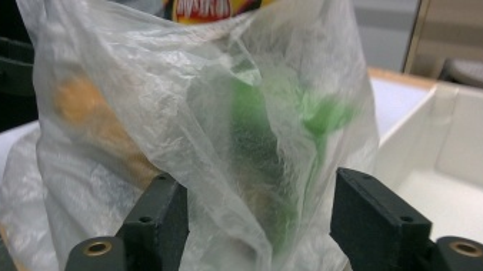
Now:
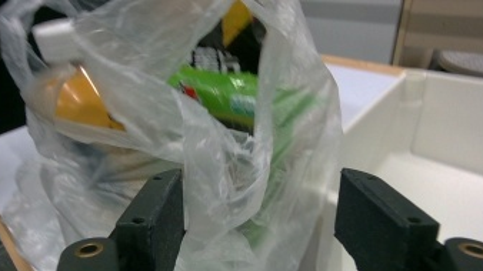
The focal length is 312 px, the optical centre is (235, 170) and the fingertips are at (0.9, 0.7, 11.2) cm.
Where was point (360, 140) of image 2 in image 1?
[388, 157]
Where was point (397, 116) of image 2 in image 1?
[426, 133]
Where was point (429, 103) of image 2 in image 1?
[457, 121]
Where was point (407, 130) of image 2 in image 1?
[434, 148]
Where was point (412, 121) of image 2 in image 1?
[439, 139]
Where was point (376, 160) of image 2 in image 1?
[401, 177]
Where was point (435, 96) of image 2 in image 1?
[464, 114]
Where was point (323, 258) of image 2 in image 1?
out of view
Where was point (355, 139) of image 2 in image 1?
[383, 155]
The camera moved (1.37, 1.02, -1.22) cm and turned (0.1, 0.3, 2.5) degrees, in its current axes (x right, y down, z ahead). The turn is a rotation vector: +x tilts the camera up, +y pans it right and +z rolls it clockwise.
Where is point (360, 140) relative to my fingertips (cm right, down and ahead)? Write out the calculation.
Match in image 1: (388, 157)
Lens distortion: small
Without the rotation = (388, 157) rotated by (-0.1, -0.3, -2.5) degrees = (385, 151)
Shift in x = 385 - 360 = 25 px
Pixels from centre = 385 - 235 = 150 px
Depth = (focal length · move right - pixels from centre · move ahead) / shift = (312 · 1.37 - 150 · (-1.22)) / 25 = (427.44 - (-183)) / 25 = 610.44 / 25 = 24.4 cm
Right of the camera = (x - centre x) · depth / focal length = (360 - 235) · 24.4 / 312 = 9.8 cm
Down from the camera = (y - centre y) · depth / focal length = (140 - 170) · 24.4 / 312 = -2.3 cm
Offset = (right, down, depth) - fingertips = (9.8, -2.3, 24.4) - (0.9, 0.7, 11.2) = (8.9, -3.0, 13.2) cm
Would closing now pinch that exact spot? no
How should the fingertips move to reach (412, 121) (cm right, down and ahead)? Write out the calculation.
Match in image 1: (439, 139)
Lens distortion: small
Without the rotation = (439, 139) rotated by (-0.1, -0.3, -2.5) degrees = (435, 131)
Shift in x = 435 - 412 = 23 px
Pixels from centre = 435 - 235 = 200 px
Depth = (focal length · move right - pixels from centre · move ahead) / shift = (312 · 1.37 - 200 · (-1.22)) / 23 = (427.44 - (-244)) / 23 = 671.44 / 23 = 29.2 cm
Right of the camera = (x - centre x) · depth / focal length = (412 - 235) · 29.2 / 312 = 16.6 cm
Down from the camera = (y - centre y) · depth / focal length = (121 - 170) · 29.2 / 312 = -4.6 cm
Offset = (right, down, depth) - fingertips = (16.6, -4.6, 29.2) - (0.9, 0.7, 11.2) = (15.7, -5.3, 18.0) cm
Would closing now pinch that exact spot? no
